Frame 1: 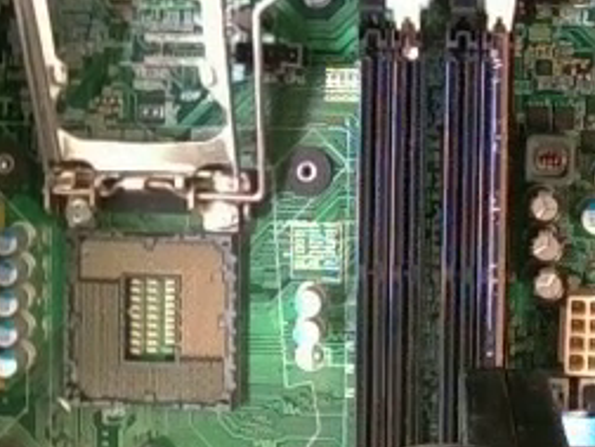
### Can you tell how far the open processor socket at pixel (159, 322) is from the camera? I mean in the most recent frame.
About 229 millimetres.

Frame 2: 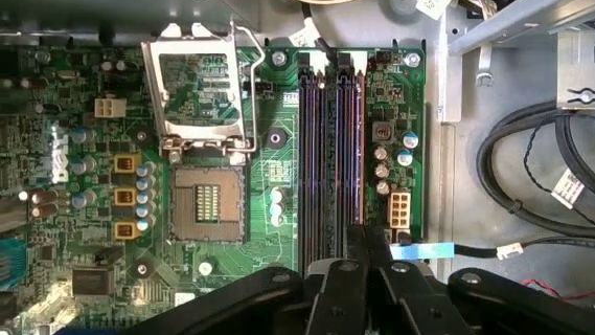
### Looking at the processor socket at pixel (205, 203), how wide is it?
About 40 millimetres.

